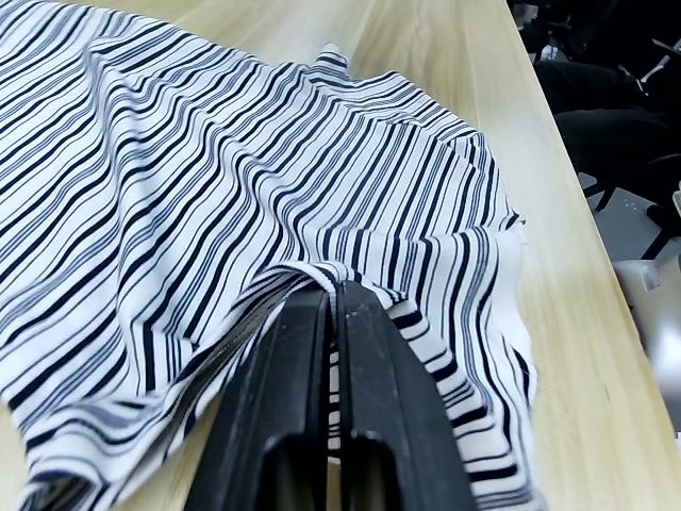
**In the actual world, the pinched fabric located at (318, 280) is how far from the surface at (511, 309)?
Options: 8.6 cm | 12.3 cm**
12.3 cm

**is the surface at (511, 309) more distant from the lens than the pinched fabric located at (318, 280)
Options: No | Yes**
Yes

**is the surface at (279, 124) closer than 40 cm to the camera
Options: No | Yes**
Yes

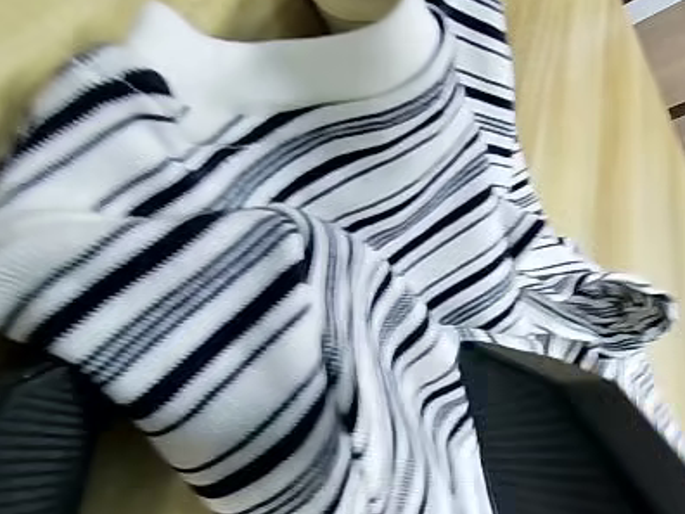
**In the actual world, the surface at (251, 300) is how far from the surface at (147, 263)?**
1.8 cm

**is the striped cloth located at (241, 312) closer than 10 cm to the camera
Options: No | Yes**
Yes

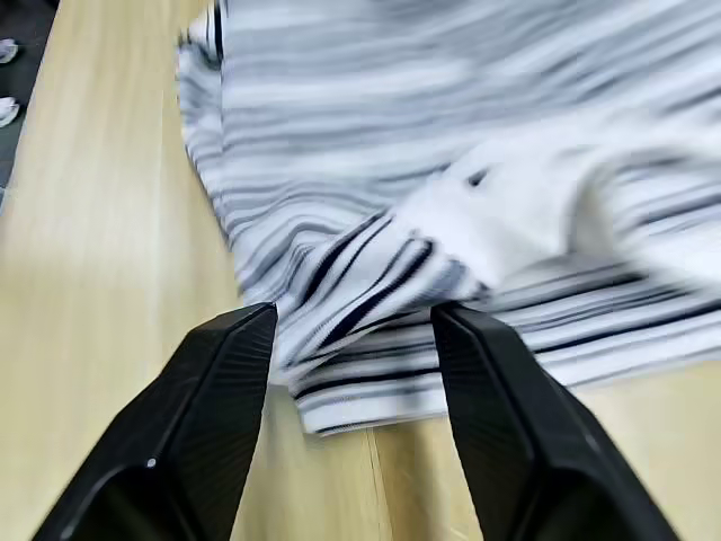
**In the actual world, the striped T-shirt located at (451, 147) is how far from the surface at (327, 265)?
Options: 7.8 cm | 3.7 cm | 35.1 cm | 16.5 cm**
7.8 cm

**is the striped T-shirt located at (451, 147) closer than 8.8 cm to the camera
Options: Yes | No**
No

